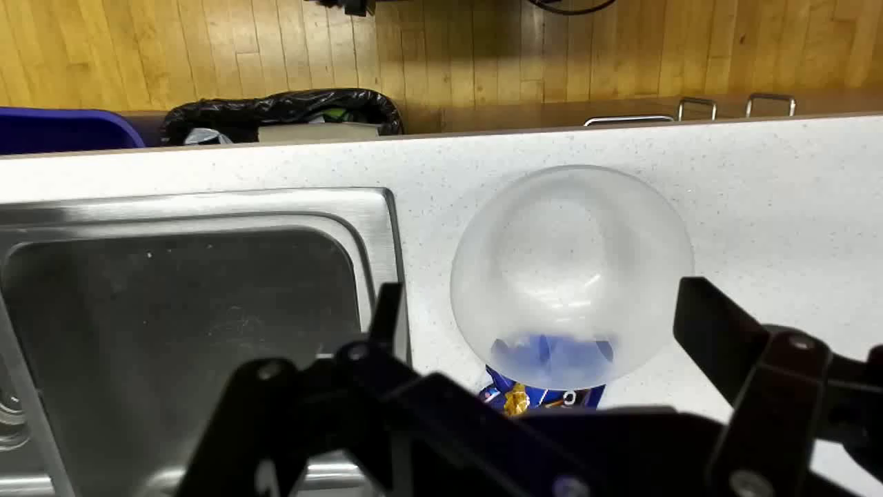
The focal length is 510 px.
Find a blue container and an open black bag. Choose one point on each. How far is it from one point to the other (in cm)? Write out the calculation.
Blue container: at (63, 130), depth ≈ 77.9 cm
Open black bag: at (234, 108), depth ≈ 79.5 cm
Offset in the image plane ≈ 25.9 cm
Depth offset = 79.5 - 77.9 = 1.6 cm
Total distance = sqrt(offset in the image plane^2 + depth offset^2) = sqrt(25.9^2 + 1.6^2) = 25.9 cm
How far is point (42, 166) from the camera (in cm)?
42.7
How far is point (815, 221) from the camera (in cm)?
50.5
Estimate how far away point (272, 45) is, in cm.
121.3
